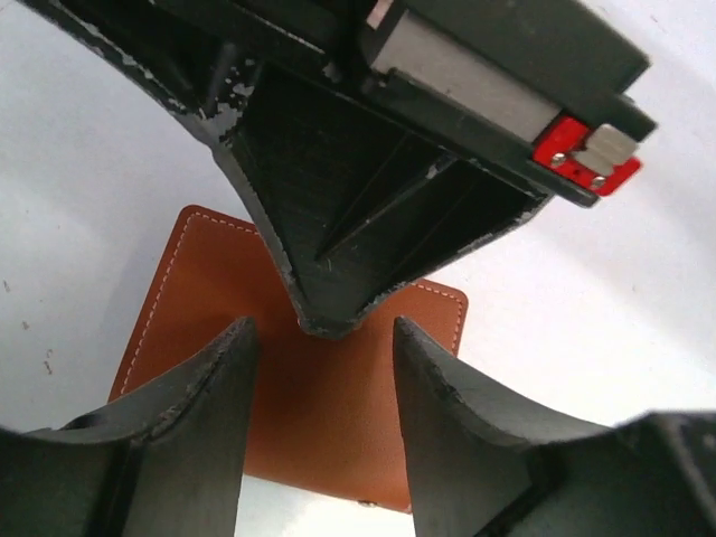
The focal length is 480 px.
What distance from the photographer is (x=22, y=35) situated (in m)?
0.175

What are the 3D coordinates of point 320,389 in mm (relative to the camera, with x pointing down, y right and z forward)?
(39, -12, 154)

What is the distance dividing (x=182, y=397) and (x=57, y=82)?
0.156 meters

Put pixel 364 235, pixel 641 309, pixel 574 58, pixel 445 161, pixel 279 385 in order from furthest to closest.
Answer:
pixel 641 309, pixel 279 385, pixel 364 235, pixel 445 161, pixel 574 58

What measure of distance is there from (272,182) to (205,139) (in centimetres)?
2.3

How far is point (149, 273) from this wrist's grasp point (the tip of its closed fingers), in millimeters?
69

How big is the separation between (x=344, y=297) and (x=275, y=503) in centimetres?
8.2

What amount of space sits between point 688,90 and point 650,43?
0.031 meters

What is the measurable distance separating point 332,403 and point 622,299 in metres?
0.143

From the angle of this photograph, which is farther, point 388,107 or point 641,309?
point 641,309

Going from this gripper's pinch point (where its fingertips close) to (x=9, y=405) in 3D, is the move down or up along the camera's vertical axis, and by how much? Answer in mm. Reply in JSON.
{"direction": "down", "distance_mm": 26}

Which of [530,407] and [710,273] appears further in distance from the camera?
[710,273]

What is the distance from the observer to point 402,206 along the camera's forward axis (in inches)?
4.29

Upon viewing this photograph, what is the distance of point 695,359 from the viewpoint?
22.0 centimetres

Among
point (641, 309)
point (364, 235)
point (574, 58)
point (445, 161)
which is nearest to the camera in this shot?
point (574, 58)

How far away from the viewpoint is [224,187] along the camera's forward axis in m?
0.182

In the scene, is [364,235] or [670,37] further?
[670,37]

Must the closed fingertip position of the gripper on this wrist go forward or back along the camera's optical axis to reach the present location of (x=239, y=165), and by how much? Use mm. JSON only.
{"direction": "back", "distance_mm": 63}

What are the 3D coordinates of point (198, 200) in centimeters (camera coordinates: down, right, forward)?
(-2.6, -6.0, 17.8)

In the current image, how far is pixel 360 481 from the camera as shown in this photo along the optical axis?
153mm

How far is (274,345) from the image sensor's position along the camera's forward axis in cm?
15.4

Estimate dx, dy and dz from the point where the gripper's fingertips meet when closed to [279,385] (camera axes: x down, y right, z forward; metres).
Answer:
(0.019, -0.015, 0.002)

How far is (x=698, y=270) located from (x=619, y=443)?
0.237 metres

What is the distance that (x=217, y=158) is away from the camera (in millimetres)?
83

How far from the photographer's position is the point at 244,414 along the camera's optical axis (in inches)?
4.76

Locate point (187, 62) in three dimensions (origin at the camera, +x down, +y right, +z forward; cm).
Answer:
(-3.1, -2.6, 7.1)

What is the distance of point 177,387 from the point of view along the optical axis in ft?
0.287
